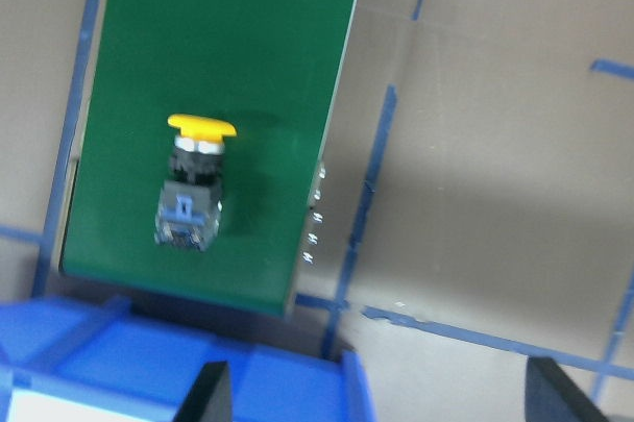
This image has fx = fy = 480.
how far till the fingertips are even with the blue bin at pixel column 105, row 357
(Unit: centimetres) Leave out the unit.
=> 15.6
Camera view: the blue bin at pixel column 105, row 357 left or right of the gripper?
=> left
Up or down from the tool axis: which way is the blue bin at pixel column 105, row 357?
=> down
